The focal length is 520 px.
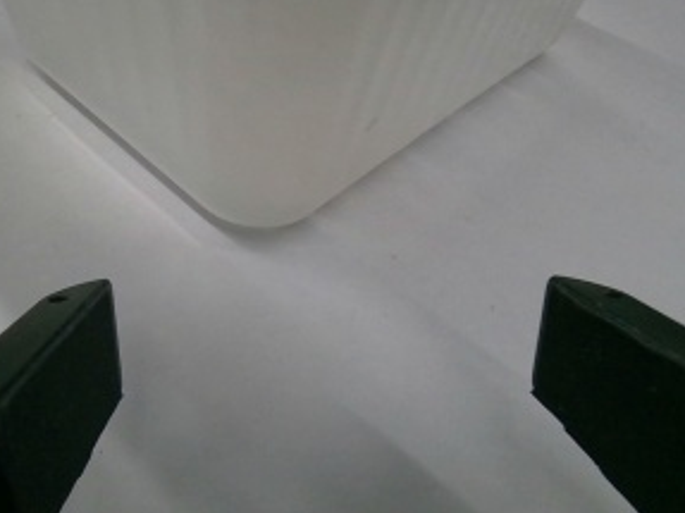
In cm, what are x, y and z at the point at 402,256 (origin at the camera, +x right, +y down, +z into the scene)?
(1.8, 0.0, 16.4)

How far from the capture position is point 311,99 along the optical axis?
11.3cm

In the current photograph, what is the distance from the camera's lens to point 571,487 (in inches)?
5.16

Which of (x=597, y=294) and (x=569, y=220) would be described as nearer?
(x=597, y=294)

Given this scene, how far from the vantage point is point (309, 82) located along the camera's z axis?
10.8 cm

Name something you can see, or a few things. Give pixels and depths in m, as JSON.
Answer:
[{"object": "tray", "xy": [280, 134], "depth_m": 0.117}]

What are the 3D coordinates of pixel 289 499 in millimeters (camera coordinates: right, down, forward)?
(-11, 53, 111)

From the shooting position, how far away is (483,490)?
0.408ft

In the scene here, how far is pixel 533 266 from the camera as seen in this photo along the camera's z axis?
6.96 inches

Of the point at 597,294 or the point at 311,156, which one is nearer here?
the point at 597,294

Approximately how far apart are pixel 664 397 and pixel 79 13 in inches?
5.75

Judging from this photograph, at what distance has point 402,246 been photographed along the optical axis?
0.167 meters

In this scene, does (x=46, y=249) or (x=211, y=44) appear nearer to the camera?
(x=211, y=44)

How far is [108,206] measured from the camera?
0.482 feet

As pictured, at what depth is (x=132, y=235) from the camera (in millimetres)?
143

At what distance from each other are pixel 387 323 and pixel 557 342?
0.057 meters

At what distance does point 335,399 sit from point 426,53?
0.312 feet

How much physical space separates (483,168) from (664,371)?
139mm
